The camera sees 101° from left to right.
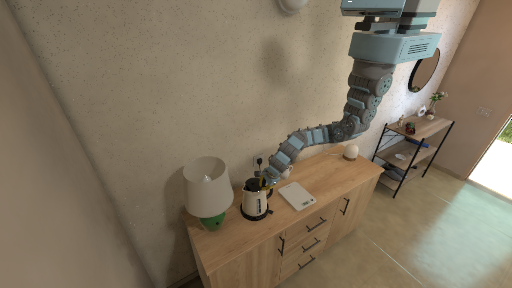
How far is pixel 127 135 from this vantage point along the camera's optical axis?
962 mm

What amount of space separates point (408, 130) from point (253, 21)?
2.008 m

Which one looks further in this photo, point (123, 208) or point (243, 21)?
point (123, 208)

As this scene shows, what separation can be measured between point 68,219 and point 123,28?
0.661 m

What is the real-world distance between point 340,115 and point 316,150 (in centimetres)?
35.8

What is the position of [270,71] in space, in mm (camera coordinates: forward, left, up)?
(1216, -83, 415)

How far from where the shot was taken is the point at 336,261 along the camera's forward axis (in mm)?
1874

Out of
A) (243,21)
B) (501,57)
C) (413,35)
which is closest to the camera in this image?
(413,35)

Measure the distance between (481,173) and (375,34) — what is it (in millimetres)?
3469

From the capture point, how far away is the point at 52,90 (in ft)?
2.479

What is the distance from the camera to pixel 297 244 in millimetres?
1483

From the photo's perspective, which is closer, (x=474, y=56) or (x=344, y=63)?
(x=344, y=63)

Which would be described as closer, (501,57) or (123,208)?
(123,208)

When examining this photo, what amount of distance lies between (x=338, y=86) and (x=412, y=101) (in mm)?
1475

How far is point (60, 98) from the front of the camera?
77.7 centimetres

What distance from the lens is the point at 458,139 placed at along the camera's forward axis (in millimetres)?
2672

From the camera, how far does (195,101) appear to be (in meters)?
1.059

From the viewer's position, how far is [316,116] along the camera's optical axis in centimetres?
163.7

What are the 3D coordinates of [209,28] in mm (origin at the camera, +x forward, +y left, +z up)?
(937, 205, 509)

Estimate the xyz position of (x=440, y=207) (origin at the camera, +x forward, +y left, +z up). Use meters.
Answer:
(2.393, -2.078, -0.715)

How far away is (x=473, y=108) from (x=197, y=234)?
3267mm

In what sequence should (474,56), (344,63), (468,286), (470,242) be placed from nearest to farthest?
(344,63), (468,286), (470,242), (474,56)

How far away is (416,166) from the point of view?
2.754m
